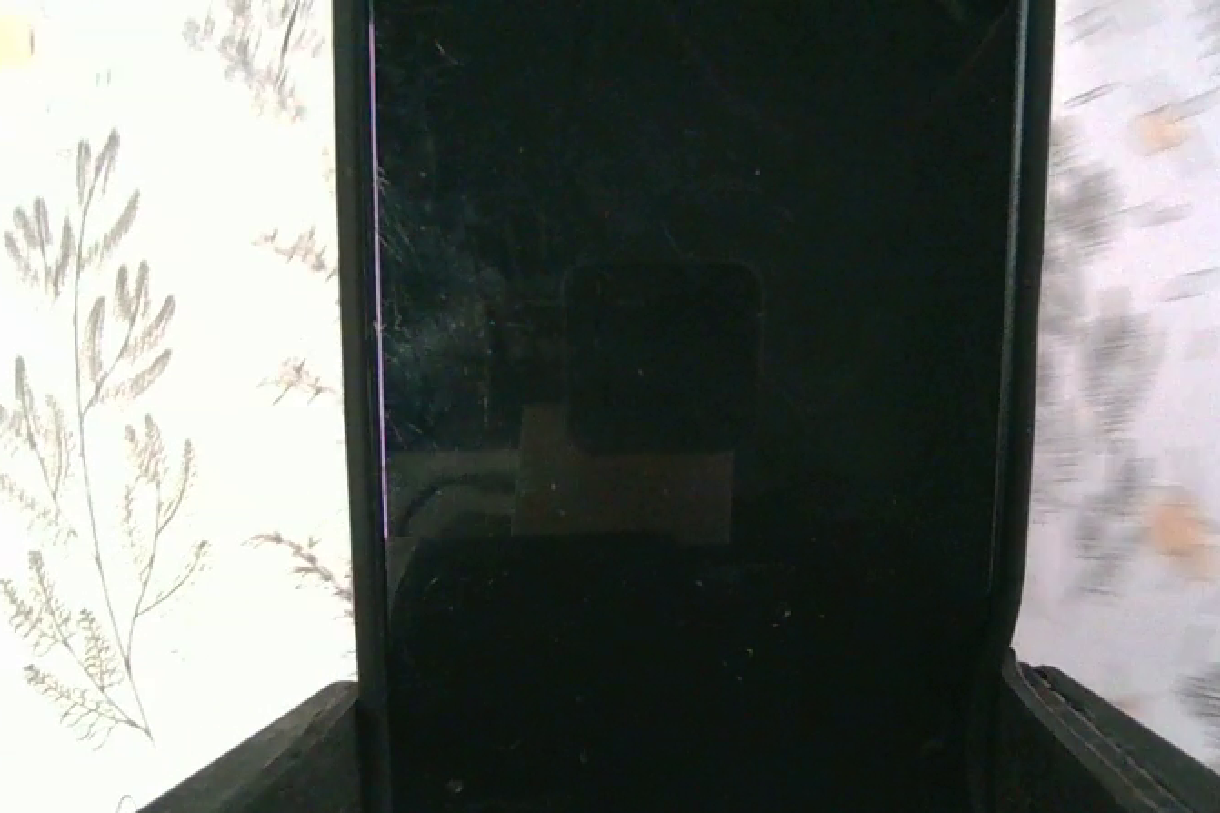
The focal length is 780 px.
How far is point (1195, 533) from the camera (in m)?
0.178
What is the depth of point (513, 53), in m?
0.080
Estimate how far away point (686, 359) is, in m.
0.086
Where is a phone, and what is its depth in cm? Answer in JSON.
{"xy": [679, 190], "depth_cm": 8.3}
